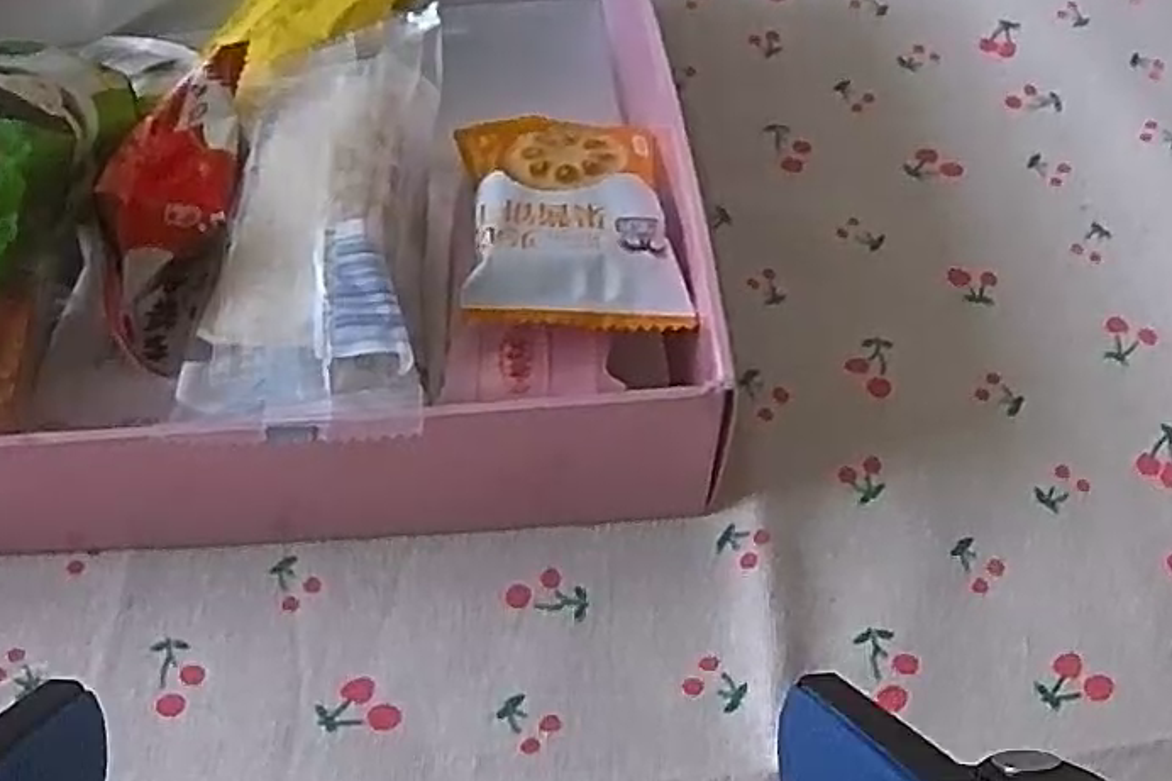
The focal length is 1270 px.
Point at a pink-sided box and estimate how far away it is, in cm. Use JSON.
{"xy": [547, 22], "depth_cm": 38.2}
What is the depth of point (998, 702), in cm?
23.6
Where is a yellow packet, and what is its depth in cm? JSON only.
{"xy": [275, 22], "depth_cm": 34.4}
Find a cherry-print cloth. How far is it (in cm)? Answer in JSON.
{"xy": [1113, 458], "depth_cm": 26.7}
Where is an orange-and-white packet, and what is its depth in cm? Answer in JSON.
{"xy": [568, 199], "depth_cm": 28.1}
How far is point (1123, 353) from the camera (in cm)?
28.5
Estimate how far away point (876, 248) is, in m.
0.314
